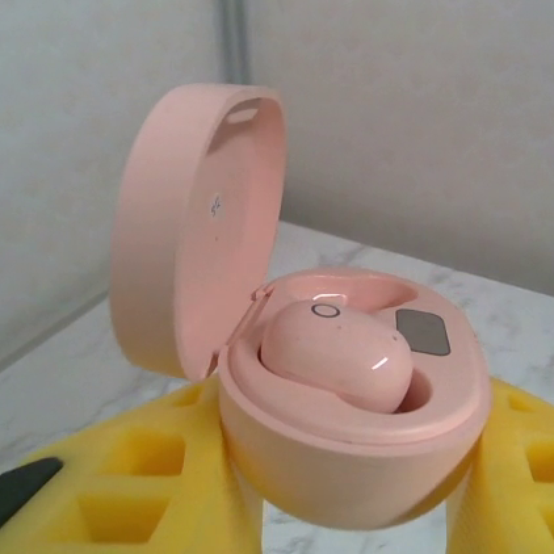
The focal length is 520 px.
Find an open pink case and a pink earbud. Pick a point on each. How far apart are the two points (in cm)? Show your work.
Open pink case: pixel (352, 452), depth ≈ 5.7 cm
Pink earbud: pixel (332, 355), depth ≈ 6.5 cm
Difference in the image plane ≈ 0.9 cm
Depth difference = 6.5 - 5.7 = 0.8 cm
Straight-line distance = sqrt(difference in the image plane^2 + depth difference^2) = sqrt(0.9^2 + 0.8^2) = 1.2 cm
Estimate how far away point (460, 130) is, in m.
0.692
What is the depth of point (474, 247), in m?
0.768
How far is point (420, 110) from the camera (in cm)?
70.3
